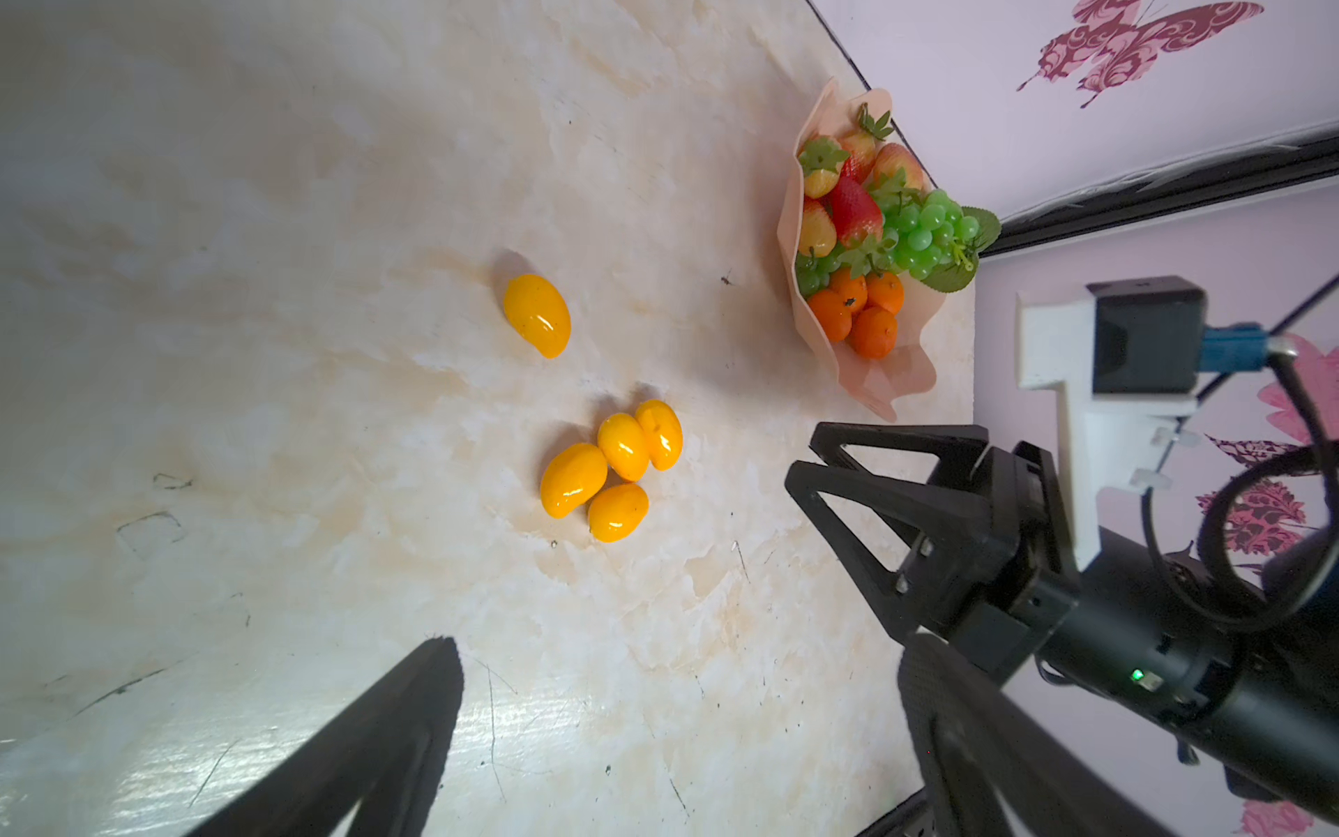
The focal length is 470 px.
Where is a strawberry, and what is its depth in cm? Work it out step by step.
Pixel: (862, 137)
Opposite edges: (843, 175), (873, 118)
Size in the image = √((873 - 843)² + (175 - 118)²) = 64 px
Physical size ≈ 5.0 cm
Distance from the camera = focal length · physical size / size in the image = 470 · 5.0 / 64 = 36.7 cm
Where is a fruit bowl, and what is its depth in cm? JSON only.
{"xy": [876, 381], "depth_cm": 41.2}
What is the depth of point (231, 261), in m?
0.16
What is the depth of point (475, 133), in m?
0.22
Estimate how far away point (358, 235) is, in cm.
18.9
